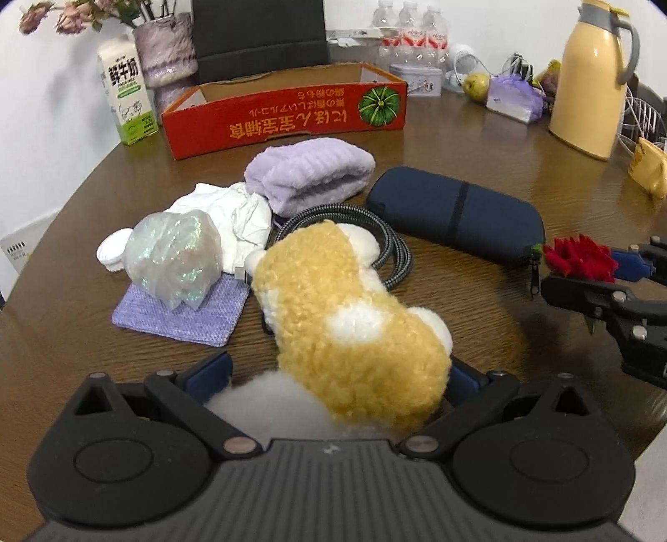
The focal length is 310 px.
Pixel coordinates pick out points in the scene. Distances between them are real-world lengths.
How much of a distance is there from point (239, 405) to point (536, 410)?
0.310 ft

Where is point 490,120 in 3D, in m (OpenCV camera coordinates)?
(0.287, -0.285, 0.456)

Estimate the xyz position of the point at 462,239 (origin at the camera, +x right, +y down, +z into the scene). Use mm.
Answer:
(91, -27, 202)

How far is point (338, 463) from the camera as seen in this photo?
5.4 cm

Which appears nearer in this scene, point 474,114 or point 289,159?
point 289,159

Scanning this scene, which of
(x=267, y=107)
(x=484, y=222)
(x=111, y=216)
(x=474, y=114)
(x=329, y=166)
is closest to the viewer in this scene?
(x=484, y=222)

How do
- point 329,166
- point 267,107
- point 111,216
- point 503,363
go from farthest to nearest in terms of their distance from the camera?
point 267,107, point 111,216, point 329,166, point 503,363

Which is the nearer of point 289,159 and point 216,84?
point 289,159

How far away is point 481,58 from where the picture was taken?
60.8cm

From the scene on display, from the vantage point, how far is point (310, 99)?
346mm

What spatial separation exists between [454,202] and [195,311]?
7.52 inches

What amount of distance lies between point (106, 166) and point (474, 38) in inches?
35.19

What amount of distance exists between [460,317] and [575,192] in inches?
10.92

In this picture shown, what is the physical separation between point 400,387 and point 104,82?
690 millimetres

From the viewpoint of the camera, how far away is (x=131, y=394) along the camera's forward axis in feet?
0.258

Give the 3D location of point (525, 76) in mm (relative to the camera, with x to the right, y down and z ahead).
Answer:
(516, -536, 577)

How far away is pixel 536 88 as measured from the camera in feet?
1.971

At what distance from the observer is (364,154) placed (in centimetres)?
24.1

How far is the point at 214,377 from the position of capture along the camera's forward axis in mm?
115

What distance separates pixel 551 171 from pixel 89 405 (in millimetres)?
476

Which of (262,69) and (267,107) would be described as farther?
(262,69)

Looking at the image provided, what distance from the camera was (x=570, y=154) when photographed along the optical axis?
372 millimetres

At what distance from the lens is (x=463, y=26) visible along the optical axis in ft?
1.783
